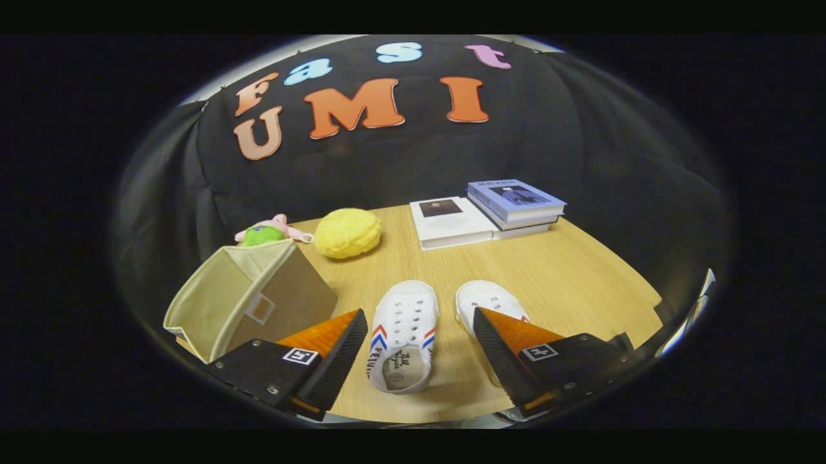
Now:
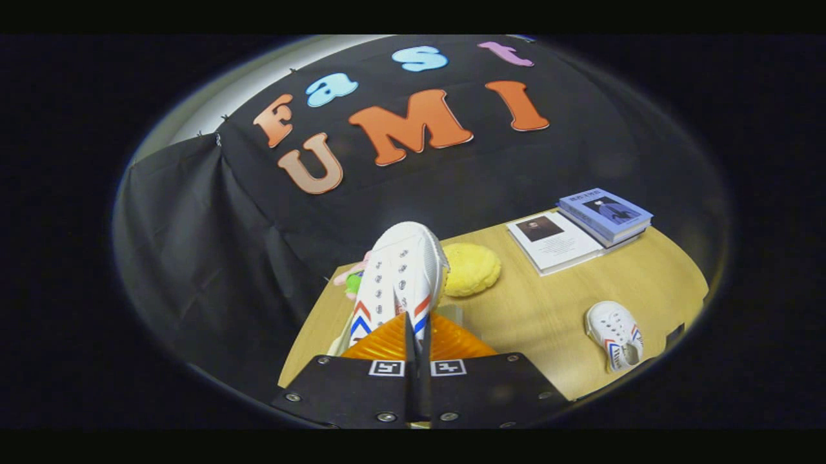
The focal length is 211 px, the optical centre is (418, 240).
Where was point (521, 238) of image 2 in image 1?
[416, 213]
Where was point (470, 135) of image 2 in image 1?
[401, 120]
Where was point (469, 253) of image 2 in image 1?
[350, 214]
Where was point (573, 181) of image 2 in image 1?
[500, 179]
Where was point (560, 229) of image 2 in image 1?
[459, 210]
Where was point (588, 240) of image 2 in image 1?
[484, 220]
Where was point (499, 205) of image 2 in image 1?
[414, 186]
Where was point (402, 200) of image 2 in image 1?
[324, 173]
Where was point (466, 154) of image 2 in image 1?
[393, 136]
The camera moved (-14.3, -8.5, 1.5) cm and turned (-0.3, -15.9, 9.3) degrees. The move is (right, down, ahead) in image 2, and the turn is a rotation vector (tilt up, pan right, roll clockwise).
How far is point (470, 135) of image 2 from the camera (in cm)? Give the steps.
Match in image 1: (401, 120)
Lens distortion: too large to triangulate
Depth by eye ≈ 63.5 cm
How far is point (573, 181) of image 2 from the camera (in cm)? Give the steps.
Match in image 1: (500, 179)
Lens distortion: too large to triangulate
Depth by eye ≈ 66.6 cm
